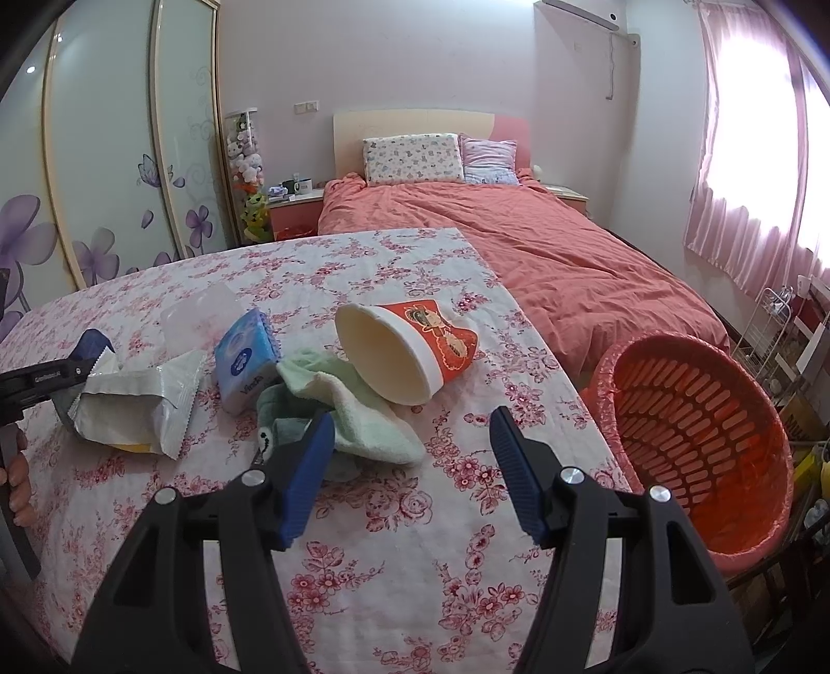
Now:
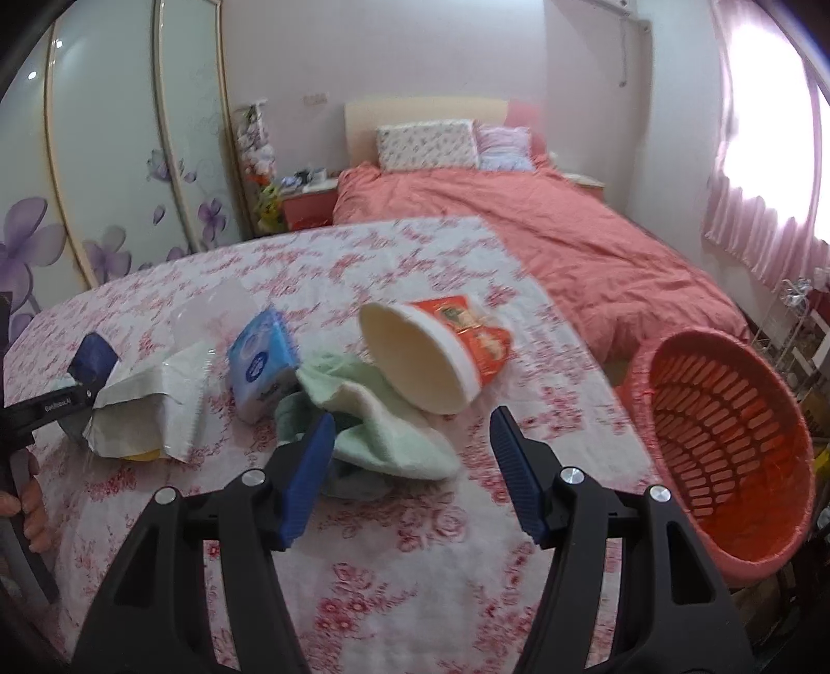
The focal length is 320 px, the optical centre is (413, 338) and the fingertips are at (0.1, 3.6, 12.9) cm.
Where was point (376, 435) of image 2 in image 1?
[346, 420]
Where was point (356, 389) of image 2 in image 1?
[329, 379]
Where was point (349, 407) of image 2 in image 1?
[323, 396]
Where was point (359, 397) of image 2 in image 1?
[332, 387]
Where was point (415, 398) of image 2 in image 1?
[384, 391]
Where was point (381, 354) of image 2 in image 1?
[354, 351]
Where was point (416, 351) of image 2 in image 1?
[386, 349]
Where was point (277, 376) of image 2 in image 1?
[259, 370]
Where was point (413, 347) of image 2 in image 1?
[382, 344]
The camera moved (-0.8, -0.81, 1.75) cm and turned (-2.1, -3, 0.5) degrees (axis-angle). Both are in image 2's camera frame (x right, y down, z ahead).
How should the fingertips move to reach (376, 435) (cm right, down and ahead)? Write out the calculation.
In image 1: (346, 420)
Lens distortion: small
With the camera's turn undone = (346, 420) rotated by (2.1, 3, -0.5) degrees = (364, 407)
Disparity in y = 407 - 435 = -28 px
Pixels from centre = 407 - 338 = 69 px
Depth = (focal length * move down - pixels from centre * move ahead) / disparity = (320 * (-0.81) - 69 * 1.75) / (-28) = (-259.2 - 120.75) / (-28) = -379.95 / (-28) = 13.6 cm
Right of the camera ~ -1.6 cm
Down from the camera ~ 4.3 cm
Offset = (right, down, depth) - fingertips = (-1.6, 4.3, 13.6) - (0.1, 3.6, 12.9) = (-1.7, 0.7, 0.7) cm
Between the fingers? yes
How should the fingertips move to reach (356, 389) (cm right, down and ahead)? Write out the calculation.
In image 1: (329, 379)
Lens distortion: small
With the camera's turn undone = (329, 379) rotated by (2.1, 3, -0.5) degrees = (347, 367)
Disparity in y = 367 - 389 = -22 px
Pixels from centre = 367 - 338 = 29 px
Depth = (focal length * move down - pixels from centre * move ahead) / disparity = (320 * (-0.81) - 29 * 1.75) / (-22) = (-259.2 - 50.75) / (-22) = -309.95 / (-22) = 14.1 cm
Right of the camera = (x - centre x) * depth / focal length = (356 - 413) * 14.1 / 320 = -2.5 cm
Down from the camera = (y - centre y) * depth / focal length = (389 - 338) * 14.1 / 320 = 2.2 cm
Offset = (right, down, depth) - fingertips = (-2.5, 2.2, 14.1) - (0.1, 3.6, 12.9) = (-2.6, -1.4, 1.2) cm
Between the fingers? no
